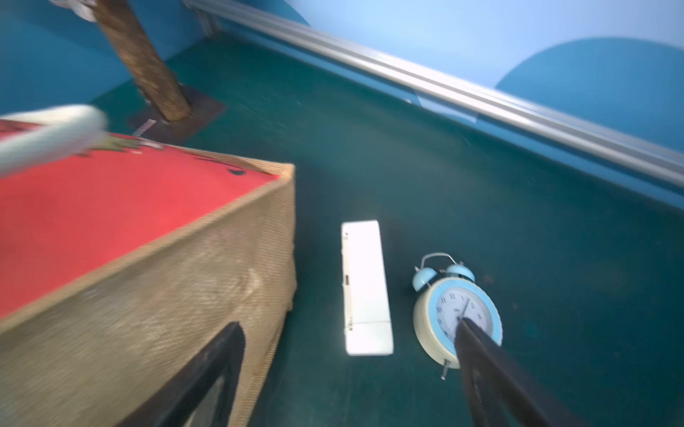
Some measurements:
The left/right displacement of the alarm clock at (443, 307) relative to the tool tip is 12 centimetres right.
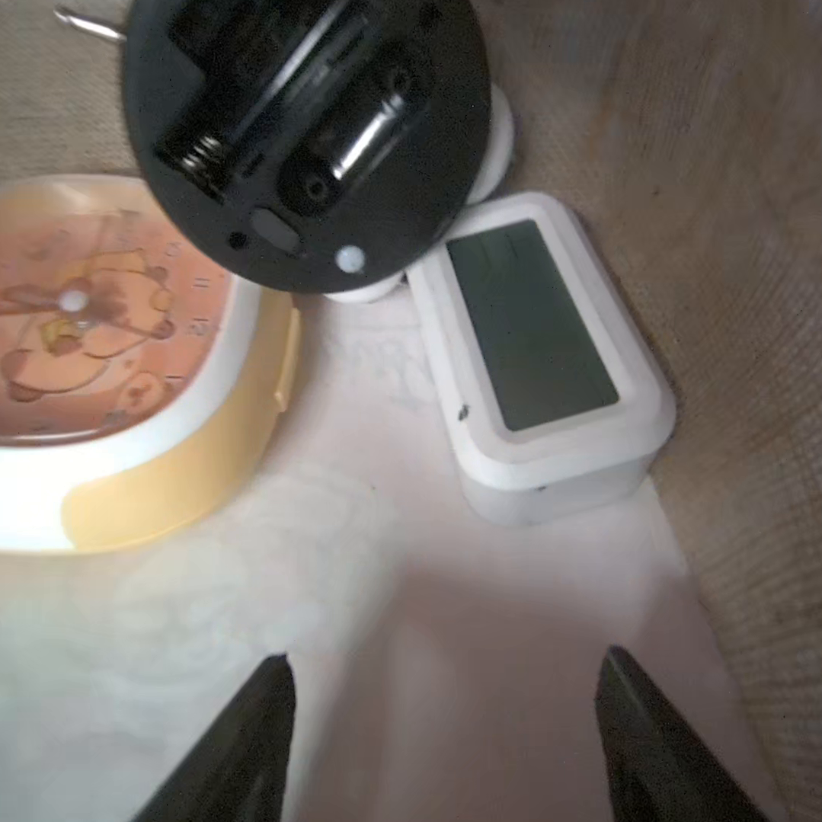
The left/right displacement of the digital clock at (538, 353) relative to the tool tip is 3 centimetres right.
